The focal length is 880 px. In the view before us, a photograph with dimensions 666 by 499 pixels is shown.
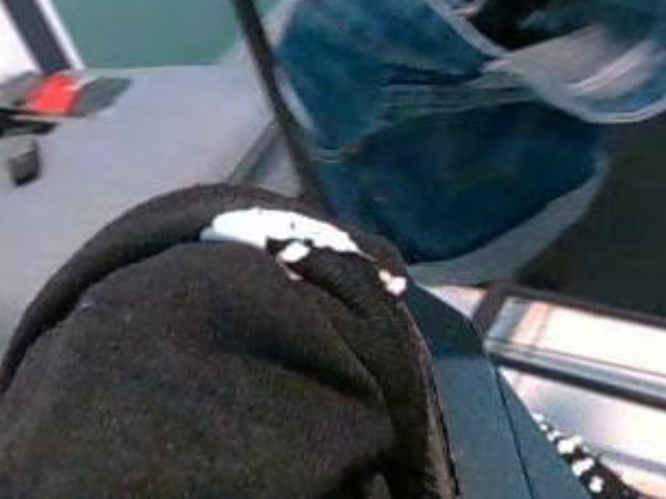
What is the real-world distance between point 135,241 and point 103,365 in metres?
0.022

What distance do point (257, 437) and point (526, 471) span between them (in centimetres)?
2.5

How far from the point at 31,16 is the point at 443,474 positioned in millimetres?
1432

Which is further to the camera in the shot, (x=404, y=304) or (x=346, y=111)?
(x=346, y=111)

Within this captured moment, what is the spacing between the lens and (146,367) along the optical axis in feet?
0.237

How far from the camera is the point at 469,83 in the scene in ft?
1.344

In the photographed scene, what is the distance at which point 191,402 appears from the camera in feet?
0.229

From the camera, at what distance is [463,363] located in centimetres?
8.8

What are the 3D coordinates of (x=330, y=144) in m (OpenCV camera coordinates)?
(-0.002, -0.056, 0.461)

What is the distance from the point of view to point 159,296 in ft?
0.252

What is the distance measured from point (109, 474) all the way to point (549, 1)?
456 mm

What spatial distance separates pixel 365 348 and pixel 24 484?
3.1cm

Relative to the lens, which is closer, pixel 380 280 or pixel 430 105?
pixel 380 280

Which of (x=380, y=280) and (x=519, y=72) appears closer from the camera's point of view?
(x=380, y=280)

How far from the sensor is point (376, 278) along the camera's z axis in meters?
0.087

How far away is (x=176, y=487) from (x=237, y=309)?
1.6 cm

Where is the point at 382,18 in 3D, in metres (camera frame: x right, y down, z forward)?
(0.022, -0.105, 0.393)

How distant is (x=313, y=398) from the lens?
0.074 meters

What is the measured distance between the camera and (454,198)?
0.507m

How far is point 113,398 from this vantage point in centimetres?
7.1

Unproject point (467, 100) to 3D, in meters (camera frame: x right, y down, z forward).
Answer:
(0.064, -0.072, 0.423)
